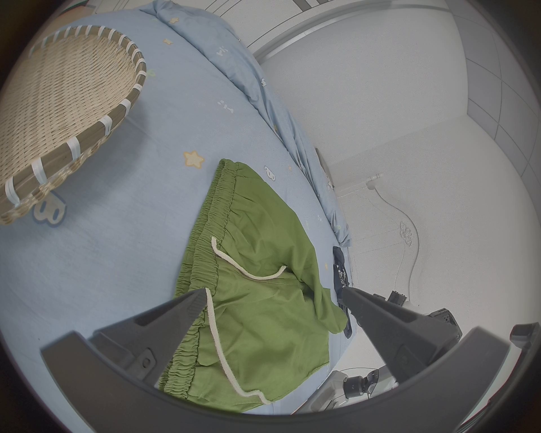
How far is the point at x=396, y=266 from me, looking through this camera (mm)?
920 mm
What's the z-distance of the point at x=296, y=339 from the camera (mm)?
258 mm
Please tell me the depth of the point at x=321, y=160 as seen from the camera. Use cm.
152.0 cm
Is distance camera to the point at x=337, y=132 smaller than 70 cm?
Nope
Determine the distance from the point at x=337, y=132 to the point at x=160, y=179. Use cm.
188.4 cm
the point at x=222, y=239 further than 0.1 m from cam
Yep
